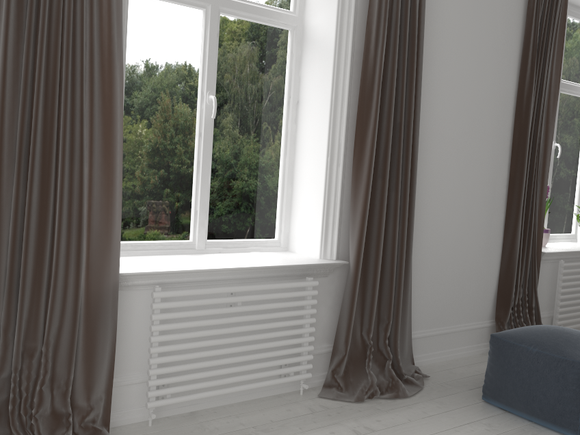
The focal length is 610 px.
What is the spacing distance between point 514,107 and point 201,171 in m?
2.23

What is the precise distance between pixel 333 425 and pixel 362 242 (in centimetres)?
91

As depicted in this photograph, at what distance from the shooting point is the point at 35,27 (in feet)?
7.09

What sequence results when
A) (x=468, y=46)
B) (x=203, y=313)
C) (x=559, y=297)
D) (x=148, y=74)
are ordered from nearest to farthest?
(x=203, y=313)
(x=148, y=74)
(x=468, y=46)
(x=559, y=297)

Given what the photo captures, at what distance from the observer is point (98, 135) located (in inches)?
90.9

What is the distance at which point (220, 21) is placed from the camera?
3.09m

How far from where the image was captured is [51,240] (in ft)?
7.46

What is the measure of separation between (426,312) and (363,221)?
95 centimetres

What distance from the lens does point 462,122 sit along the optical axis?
12.3ft

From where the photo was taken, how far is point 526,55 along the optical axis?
398cm

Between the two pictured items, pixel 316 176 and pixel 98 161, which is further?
pixel 316 176

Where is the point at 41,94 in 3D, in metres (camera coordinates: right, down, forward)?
(-0.89, -0.44, 2.15)

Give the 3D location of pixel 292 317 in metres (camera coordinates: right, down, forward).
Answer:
(0.01, 0.51, 3.12)

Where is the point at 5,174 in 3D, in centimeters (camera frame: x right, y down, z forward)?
(-101, -15, 214)

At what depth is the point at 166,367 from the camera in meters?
2.61

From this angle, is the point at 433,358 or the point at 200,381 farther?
the point at 433,358

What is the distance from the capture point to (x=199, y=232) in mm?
3114

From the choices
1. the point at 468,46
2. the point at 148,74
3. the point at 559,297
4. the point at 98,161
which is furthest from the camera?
the point at 559,297

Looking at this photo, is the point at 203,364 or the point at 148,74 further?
the point at 148,74

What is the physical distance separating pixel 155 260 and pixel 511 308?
101 inches

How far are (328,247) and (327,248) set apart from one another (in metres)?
0.01

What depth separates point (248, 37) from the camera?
3203 mm

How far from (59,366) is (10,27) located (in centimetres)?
126
